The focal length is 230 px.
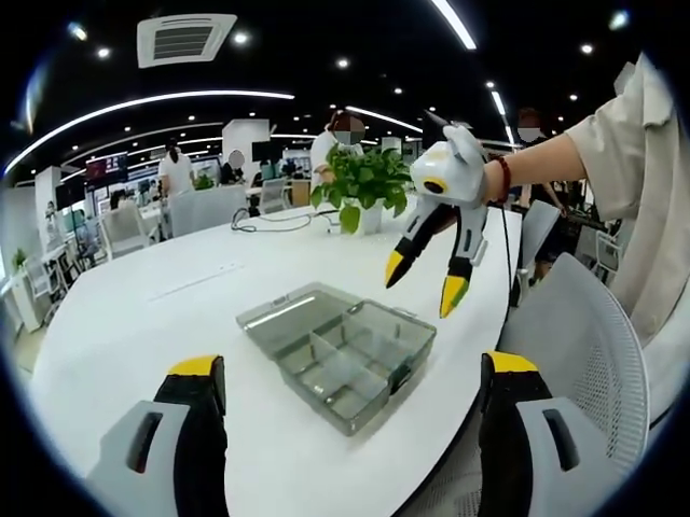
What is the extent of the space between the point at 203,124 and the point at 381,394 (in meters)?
6.221

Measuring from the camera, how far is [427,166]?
20.6 cm

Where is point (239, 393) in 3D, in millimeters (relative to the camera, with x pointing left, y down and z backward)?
(129, 159, -207)

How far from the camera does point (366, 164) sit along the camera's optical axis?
0.680 meters

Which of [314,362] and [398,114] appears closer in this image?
[314,362]

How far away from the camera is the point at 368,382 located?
0.199m

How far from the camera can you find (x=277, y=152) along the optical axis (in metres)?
3.639

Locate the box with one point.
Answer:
[339, 350]

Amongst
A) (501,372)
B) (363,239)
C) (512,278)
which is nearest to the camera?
(501,372)

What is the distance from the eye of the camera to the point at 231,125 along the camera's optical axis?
4372 mm

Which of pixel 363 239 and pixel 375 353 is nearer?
pixel 375 353

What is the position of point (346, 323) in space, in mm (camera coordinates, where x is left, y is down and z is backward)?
(5, 86, -286)

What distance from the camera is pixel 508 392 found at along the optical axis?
61 millimetres

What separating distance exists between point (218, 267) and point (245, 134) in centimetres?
561.0

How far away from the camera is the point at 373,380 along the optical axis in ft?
0.622

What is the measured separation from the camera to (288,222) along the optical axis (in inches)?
38.86

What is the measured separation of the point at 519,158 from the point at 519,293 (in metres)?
1.057

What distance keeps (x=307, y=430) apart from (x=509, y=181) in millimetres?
365
